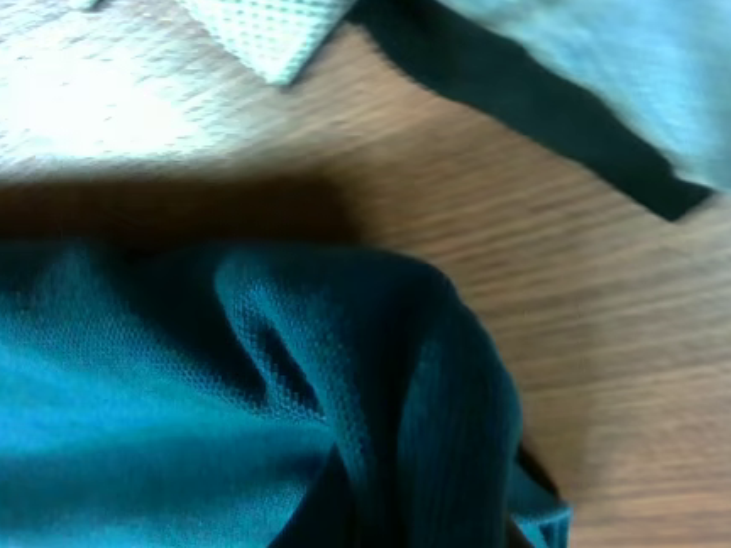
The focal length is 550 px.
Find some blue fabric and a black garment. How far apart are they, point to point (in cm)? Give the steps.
Blue fabric: at (214, 394), depth: about 12.9 cm
Black garment: at (466, 63), depth: about 11.0 cm
Gap in the image plane: about 9.2 cm
Depth gap = 12.9 - 11.0 = 1.9 cm
Total distance = sqrt(gap in the image plane^2 + depth gap^2) = sqrt(9.2^2 + 1.9^2) = 9.4 cm
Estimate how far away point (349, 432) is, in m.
0.081
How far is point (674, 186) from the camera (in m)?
0.114
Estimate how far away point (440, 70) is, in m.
0.112
